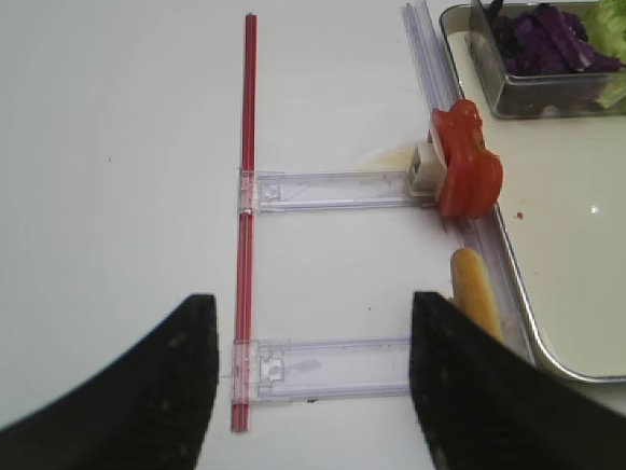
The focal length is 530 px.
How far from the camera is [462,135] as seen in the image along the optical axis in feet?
1.220

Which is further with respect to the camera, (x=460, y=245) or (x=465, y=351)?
(x=460, y=245)

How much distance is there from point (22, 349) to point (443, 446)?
33.0 cm

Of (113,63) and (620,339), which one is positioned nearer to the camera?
(620,339)

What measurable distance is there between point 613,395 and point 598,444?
12.86 inches

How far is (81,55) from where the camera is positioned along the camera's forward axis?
0.499m

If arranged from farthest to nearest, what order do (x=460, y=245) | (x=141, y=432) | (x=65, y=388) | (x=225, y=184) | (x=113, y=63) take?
(x=113, y=63) > (x=225, y=184) > (x=460, y=245) > (x=65, y=388) > (x=141, y=432)

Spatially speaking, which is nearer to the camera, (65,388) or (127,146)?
(65,388)

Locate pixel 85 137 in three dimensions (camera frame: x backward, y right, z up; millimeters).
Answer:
(-444, -192, 82)

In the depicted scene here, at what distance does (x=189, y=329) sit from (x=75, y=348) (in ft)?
0.954

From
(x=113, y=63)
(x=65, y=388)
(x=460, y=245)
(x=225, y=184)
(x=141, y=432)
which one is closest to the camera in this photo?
(x=141, y=432)

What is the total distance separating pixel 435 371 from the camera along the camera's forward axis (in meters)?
0.102

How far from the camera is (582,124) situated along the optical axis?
0.456 meters

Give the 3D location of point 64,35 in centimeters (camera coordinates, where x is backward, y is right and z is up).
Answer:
(-51.4, -24.5, 19.7)

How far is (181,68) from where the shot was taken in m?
0.491

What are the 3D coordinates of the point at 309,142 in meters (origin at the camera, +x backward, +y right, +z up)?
(-0.445, -0.003, 0.078)

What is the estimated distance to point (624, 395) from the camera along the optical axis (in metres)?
0.339

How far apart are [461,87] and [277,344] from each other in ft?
0.934

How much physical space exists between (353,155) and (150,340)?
1.177 feet

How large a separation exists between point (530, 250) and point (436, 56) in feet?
0.712

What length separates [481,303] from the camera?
26.3cm

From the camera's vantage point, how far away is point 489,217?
1.300 feet

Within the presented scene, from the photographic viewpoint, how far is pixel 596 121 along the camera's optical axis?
0.458 m
